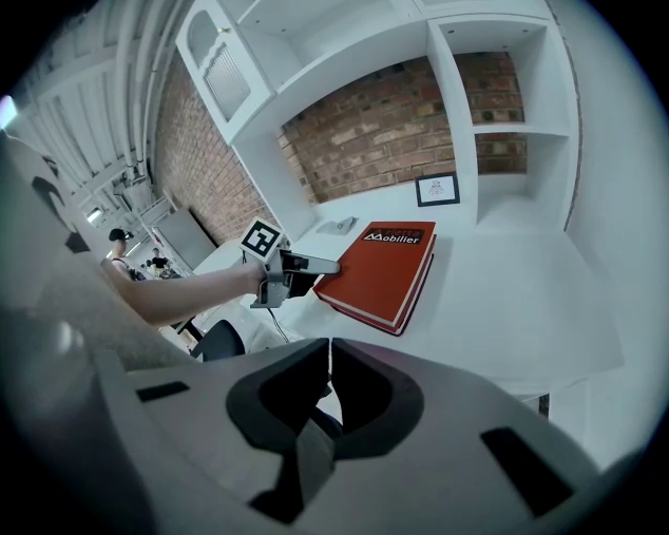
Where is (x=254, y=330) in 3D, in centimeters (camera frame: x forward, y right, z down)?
(150.1, -82.5, 66.5)

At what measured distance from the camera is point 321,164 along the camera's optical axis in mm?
705

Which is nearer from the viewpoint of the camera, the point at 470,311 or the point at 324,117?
the point at 470,311

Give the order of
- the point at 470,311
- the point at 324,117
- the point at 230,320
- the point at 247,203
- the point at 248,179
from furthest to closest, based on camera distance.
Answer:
the point at 230,320 → the point at 247,203 → the point at 248,179 → the point at 324,117 → the point at 470,311

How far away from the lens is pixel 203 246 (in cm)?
195.4

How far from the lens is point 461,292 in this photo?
25.8cm

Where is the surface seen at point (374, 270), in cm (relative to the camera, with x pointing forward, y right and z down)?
(28.8, 7.3, 0.6)

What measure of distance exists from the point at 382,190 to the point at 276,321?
623 mm

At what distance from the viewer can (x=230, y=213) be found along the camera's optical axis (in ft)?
4.555

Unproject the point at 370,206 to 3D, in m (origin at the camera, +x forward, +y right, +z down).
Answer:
(0.672, 0.163, -0.273)

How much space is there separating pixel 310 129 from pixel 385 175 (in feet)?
1.349

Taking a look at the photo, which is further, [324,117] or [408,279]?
[324,117]

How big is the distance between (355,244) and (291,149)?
704mm

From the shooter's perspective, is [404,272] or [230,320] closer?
[404,272]

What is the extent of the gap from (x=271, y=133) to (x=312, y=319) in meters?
0.827

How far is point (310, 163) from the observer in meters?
0.721

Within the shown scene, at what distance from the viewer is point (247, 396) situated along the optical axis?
43 mm

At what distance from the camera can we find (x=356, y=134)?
1.780ft

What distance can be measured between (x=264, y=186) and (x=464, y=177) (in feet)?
2.501

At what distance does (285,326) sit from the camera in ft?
1.276

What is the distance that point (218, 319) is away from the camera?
191.8 cm

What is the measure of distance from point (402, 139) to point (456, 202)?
315mm

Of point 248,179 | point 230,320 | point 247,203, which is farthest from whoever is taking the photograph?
point 230,320
